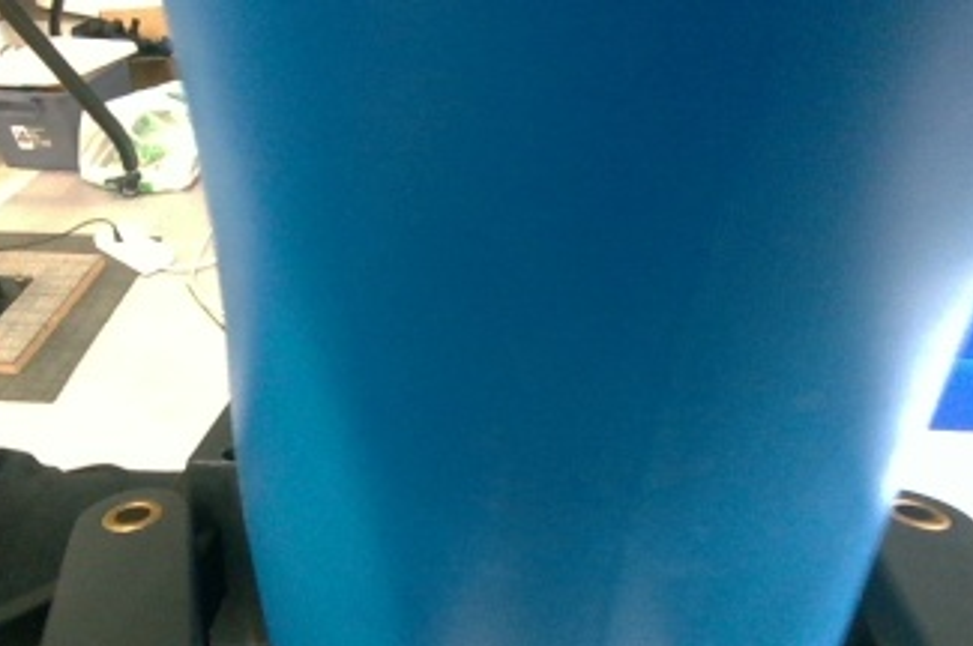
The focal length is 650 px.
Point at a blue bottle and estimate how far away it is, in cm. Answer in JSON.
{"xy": [612, 225], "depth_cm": 4.0}
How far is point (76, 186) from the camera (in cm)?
215.7
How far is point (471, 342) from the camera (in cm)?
4.5
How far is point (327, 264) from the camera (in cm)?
4.6
